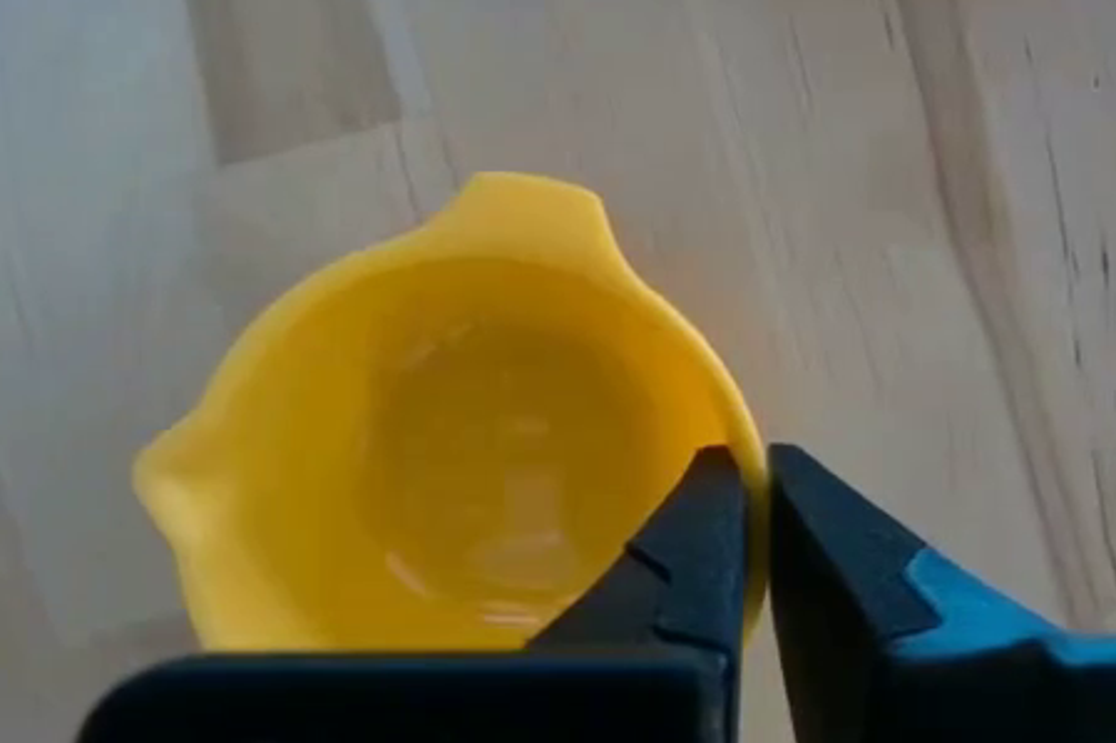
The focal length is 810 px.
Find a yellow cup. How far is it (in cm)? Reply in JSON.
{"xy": [411, 473], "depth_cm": 12.7}
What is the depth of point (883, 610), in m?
0.064
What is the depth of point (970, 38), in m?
0.134
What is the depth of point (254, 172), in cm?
13.1
